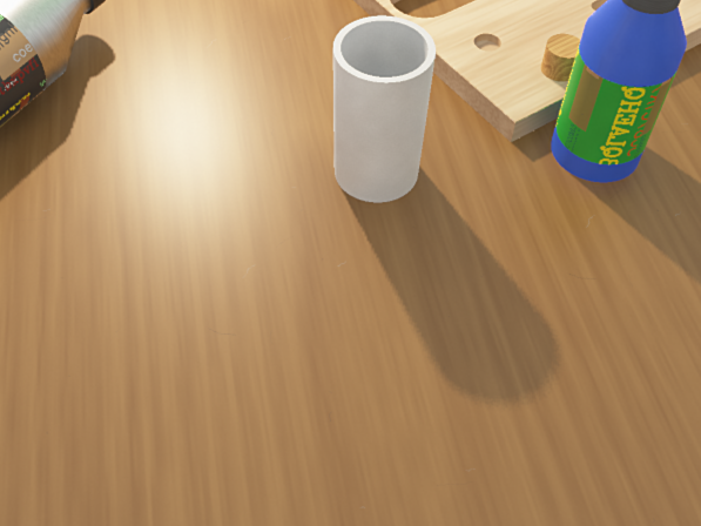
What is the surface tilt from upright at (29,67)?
around 11°
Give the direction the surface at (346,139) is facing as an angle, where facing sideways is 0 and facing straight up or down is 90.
around 1°
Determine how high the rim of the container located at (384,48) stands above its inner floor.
around 88 mm
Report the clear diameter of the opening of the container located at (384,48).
around 44 mm
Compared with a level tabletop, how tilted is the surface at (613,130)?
around 90°
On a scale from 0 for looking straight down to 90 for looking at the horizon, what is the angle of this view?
around 37°
